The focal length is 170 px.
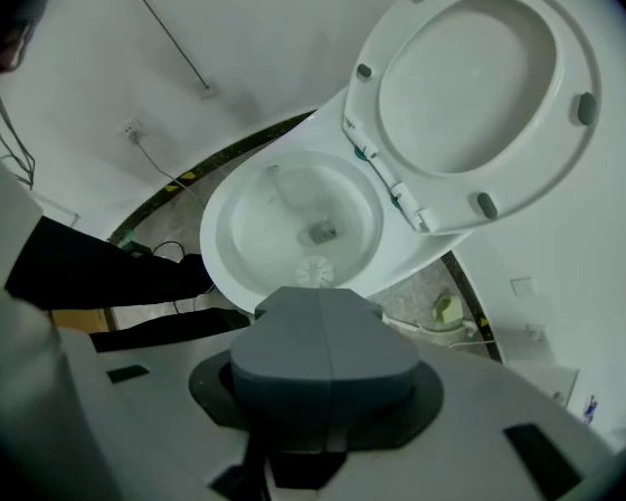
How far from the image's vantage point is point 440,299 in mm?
695

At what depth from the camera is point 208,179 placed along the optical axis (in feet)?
2.543

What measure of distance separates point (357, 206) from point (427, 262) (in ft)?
0.723

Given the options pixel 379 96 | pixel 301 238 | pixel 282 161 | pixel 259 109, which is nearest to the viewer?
pixel 379 96

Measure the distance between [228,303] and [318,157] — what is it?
0.658 metres

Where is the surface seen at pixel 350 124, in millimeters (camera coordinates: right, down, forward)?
(84, -288, 325)

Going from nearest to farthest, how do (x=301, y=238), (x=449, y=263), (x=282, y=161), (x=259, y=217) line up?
(x=282, y=161)
(x=259, y=217)
(x=301, y=238)
(x=449, y=263)

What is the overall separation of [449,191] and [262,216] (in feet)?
1.351

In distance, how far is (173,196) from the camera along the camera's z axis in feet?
2.455

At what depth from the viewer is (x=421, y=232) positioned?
0.955 ft

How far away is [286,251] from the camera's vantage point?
46.6cm

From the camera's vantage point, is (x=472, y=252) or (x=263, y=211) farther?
(x=472, y=252)

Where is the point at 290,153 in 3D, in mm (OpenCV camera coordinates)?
(-56, -228, 362)

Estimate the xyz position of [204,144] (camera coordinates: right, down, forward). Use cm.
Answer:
(-51.3, -48.5, 63.1)

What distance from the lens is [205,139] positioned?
24.08 inches

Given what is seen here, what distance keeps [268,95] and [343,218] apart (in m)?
0.686

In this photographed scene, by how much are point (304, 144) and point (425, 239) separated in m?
0.342

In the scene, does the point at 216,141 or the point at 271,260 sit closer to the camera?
the point at 271,260

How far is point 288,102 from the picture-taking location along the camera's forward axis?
67.0 centimetres

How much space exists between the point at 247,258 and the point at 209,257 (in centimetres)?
9.3

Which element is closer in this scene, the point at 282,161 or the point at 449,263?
the point at 282,161

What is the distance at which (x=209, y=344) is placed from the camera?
0.233 ft

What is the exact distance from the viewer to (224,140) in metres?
0.674
